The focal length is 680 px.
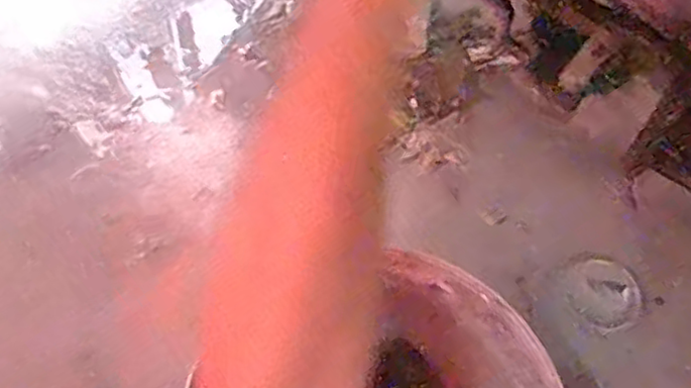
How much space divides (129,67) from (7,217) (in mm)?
265

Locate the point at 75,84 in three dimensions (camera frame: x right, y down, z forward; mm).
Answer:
(-385, -156, 966)

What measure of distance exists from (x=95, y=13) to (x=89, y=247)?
358 mm

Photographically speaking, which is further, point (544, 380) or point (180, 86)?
point (180, 86)

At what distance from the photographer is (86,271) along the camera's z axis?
34.09 inches

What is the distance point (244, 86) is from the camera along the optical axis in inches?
38.29

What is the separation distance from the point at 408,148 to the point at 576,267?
27.4 centimetres

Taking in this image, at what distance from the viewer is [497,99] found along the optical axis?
3.031 ft

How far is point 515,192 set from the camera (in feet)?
3.007

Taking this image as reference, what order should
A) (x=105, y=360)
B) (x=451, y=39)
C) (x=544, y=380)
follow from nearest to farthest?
1. (x=544, y=380)
2. (x=105, y=360)
3. (x=451, y=39)

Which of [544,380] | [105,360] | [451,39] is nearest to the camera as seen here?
[544,380]

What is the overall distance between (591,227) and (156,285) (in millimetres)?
569

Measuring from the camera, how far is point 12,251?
859mm

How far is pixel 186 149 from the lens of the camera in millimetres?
932

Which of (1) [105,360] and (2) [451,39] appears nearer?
(1) [105,360]

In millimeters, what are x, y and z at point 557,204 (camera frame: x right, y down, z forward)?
(277, 14, 902)

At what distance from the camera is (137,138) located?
3.056 feet

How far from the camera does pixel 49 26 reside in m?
1.000

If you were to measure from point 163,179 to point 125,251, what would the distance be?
0.107 m

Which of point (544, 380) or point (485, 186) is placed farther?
point (485, 186)

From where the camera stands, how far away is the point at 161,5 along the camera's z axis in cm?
99.9

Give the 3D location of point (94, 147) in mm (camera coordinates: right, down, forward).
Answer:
(-342, -64, 925)

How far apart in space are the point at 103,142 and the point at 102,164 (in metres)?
0.031
